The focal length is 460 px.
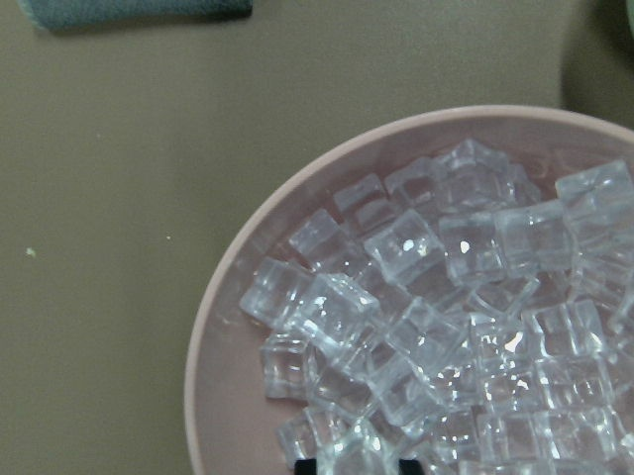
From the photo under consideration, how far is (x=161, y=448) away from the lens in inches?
10.47

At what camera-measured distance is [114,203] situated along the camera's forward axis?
0.849 ft

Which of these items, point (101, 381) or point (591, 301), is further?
point (101, 381)

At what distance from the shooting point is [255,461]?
184mm

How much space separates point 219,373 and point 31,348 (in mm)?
163

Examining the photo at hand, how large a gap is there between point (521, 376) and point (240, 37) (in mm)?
212

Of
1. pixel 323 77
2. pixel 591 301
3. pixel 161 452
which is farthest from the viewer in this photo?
pixel 161 452

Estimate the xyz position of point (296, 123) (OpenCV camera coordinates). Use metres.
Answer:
(-0.011, -0.060, 0.244)

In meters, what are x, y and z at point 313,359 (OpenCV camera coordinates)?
(-0.002, 0.051, 0.190)

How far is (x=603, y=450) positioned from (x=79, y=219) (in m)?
0.28

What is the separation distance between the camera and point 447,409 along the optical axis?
0.602ft

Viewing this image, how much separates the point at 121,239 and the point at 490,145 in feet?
0.66

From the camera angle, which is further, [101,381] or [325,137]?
[101,381]

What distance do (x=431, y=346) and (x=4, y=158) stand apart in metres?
0.26

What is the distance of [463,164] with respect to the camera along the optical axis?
172mm

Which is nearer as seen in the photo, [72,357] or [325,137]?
[325,137]

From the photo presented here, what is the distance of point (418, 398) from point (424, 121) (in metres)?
0.11

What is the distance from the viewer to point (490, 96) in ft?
0.76

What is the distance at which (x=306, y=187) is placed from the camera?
16.6 centimetres

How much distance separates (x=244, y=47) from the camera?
244 millimetres

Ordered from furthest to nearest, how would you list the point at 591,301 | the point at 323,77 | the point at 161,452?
the point at 161,452, the point at 323,77, the point at 591,301

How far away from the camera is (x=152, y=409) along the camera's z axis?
0.870 ft

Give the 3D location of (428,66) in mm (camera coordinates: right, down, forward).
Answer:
(56, -87, 235)
